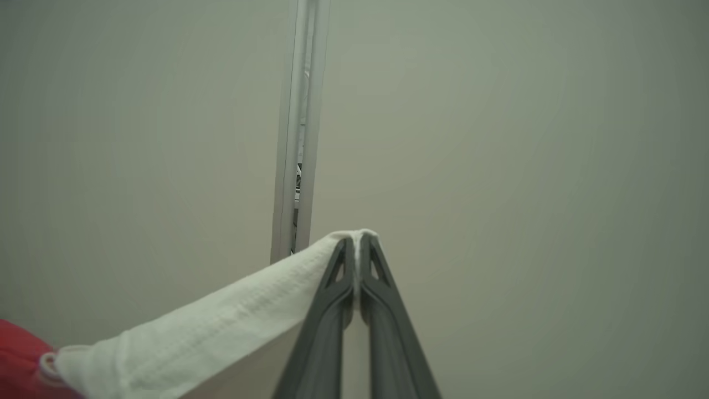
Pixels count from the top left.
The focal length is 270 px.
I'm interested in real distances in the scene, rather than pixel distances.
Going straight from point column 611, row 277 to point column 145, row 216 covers 804 mm.
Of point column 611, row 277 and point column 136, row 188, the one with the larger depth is point column 136, row 188.
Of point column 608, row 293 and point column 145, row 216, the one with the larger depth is point column 145, row 216.
